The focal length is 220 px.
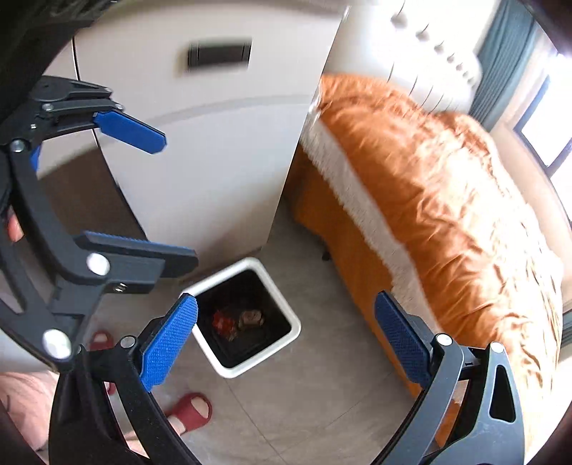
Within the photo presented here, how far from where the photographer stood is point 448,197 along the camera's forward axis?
438mm

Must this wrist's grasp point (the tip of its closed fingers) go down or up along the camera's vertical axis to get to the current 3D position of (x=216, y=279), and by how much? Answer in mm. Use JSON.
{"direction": "down", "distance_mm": 61}

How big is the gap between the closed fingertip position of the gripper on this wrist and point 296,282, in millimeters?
697

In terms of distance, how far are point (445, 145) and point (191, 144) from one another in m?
0.849

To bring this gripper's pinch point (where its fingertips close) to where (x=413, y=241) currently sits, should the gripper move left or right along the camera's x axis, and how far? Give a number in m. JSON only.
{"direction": "right", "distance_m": 0.269}

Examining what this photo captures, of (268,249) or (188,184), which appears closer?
(188,184)

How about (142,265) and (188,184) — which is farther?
(188,184)

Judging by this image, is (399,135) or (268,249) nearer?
(399,135)

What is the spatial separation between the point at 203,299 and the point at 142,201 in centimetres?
29.5

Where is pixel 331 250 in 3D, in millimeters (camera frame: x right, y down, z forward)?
(156, 52, 722)

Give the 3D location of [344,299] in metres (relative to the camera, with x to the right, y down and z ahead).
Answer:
(0.231, 0.256, 0.813)

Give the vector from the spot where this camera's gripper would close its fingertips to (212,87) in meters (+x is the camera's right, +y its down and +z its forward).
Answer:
(-0.091, -0.218, 0.085)

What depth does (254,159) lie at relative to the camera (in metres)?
0.379

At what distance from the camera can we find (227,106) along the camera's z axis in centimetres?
25.4

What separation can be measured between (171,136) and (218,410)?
76.0 cm

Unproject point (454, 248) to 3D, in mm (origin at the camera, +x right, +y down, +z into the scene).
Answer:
(365, 30, 368)

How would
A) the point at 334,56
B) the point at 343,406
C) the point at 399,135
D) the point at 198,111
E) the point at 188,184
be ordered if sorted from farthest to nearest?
the point at 343,406 > the point at 399,135 > the point at 334,56 > the point at 188,184 > the point at 198,111

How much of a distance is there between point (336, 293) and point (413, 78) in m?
0.917

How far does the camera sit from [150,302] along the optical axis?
25.74 inches

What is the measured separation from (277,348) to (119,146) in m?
0.447

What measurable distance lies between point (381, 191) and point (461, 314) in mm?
333

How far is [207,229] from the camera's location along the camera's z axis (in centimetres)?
49.0

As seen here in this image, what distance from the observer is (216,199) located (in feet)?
1.373

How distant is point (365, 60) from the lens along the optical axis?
455 millimetres

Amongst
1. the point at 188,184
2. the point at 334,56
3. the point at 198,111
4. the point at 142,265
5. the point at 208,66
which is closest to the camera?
the point at 142,265

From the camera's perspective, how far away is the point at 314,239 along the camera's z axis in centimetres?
92.1

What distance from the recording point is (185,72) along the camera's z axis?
0.581 ft
